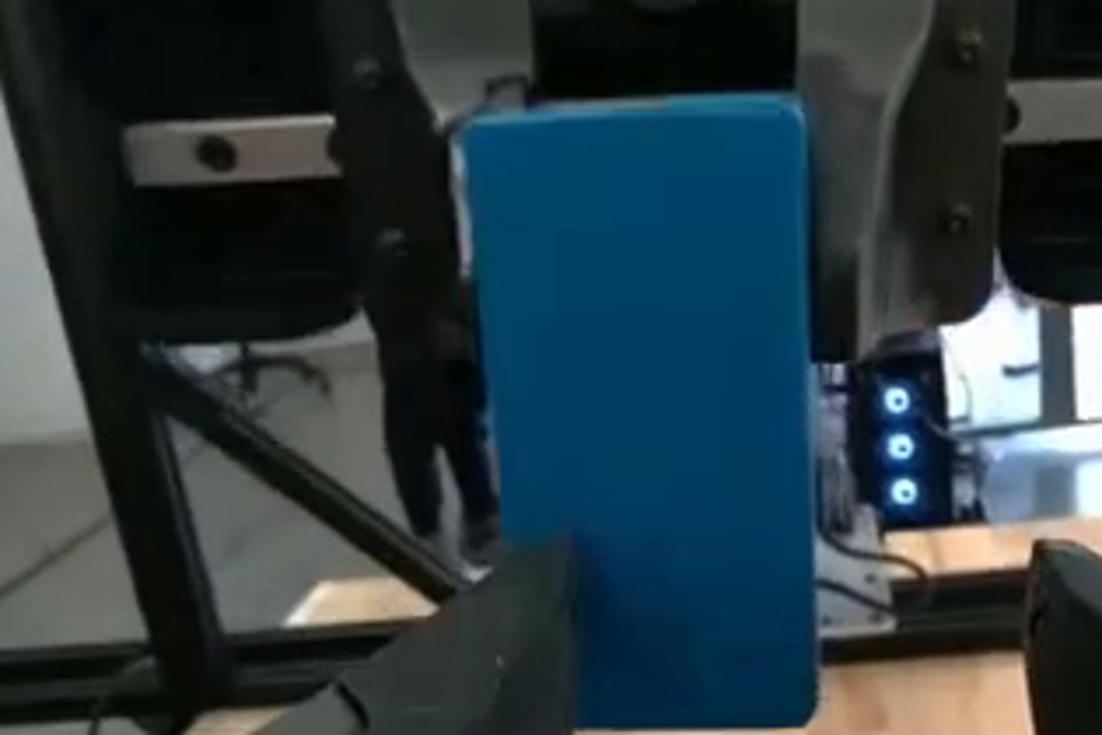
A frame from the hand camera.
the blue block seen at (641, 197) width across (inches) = 1.2
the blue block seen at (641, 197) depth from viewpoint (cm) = 10.1
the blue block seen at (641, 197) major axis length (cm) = 6.0
